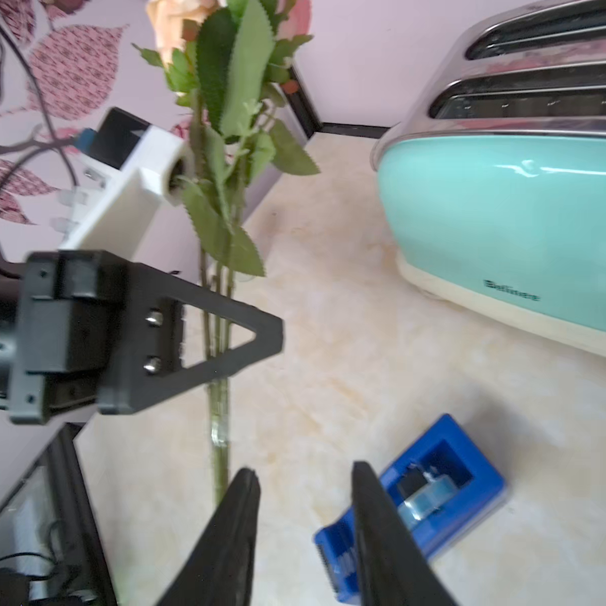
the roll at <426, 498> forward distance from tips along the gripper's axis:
9 centimeters
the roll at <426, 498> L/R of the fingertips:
right
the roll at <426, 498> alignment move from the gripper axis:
right 9 centimeters and down 14 centimeters
